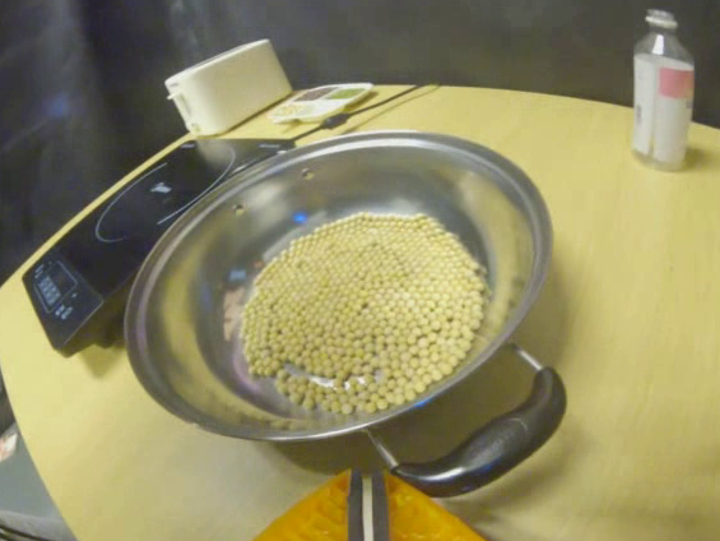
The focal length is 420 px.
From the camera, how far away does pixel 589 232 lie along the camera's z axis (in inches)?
11.47

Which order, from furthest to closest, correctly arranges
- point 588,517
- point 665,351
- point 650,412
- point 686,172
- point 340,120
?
1. point 340,120
2. point 686,172
3. point 665,351
4. point 650,412
5. point 588,517

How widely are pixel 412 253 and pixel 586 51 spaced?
46.3cm

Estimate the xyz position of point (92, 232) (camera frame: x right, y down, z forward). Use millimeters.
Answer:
(-299, -57, 385)

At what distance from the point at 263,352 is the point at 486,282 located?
147 mm

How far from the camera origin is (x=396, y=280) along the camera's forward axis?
26.1cm

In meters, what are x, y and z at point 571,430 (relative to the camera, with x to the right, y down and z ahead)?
(0.115, 0.095, 0.183)

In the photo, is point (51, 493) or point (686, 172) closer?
point (51, 493)

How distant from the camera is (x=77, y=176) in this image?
801 millimetres

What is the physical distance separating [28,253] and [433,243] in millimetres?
981

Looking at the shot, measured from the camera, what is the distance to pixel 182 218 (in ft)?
0.92

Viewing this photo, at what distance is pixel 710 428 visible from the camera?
14.9 cm

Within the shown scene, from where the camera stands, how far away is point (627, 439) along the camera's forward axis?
0.17m

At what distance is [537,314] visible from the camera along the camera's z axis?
249 millimetres

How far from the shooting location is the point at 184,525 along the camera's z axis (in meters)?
0.18

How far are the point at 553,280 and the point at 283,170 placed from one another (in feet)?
0.74

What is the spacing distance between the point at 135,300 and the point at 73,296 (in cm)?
13.7

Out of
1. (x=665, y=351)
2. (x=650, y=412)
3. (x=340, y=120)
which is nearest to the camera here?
(x=650, y=412)

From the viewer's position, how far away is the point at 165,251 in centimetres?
26.5

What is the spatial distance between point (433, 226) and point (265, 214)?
131 millimetres

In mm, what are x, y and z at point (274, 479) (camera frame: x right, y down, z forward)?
(-49, 129, 194)

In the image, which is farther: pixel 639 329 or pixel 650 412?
pixel 639 329

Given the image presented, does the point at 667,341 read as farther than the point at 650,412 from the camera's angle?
Yes
